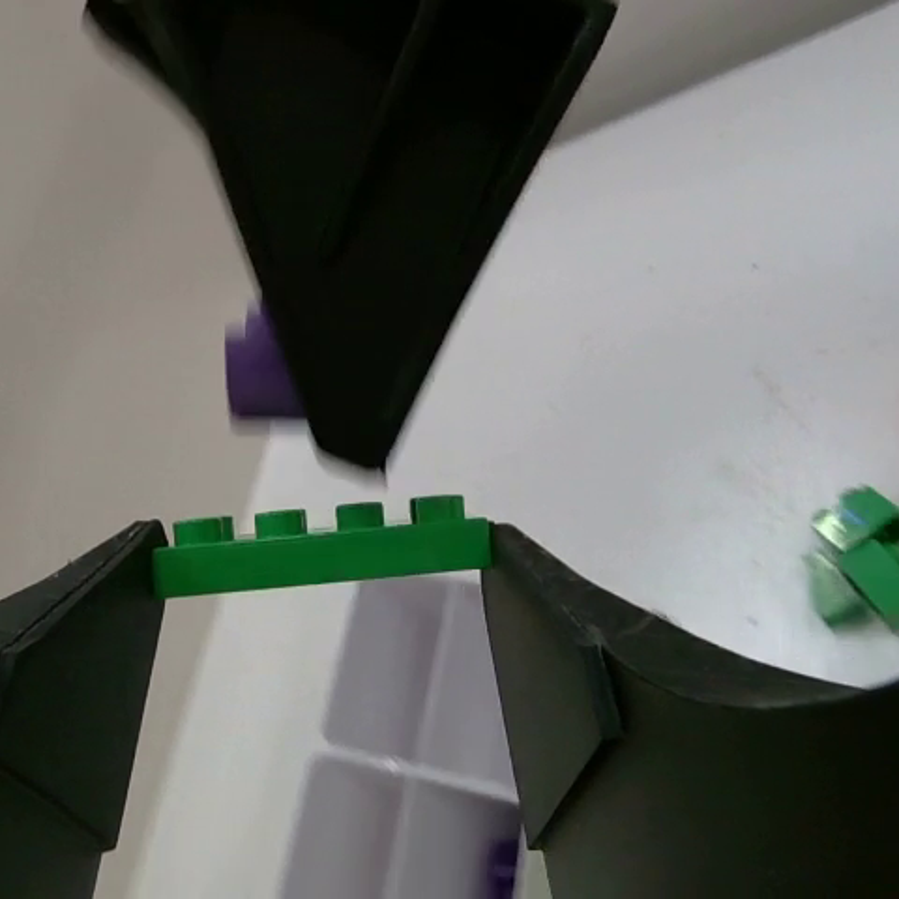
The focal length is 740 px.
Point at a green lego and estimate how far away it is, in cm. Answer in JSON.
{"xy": [208, 560], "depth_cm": 13.2}
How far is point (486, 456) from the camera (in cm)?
55.4
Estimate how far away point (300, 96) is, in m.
0.103
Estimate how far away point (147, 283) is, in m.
0.657
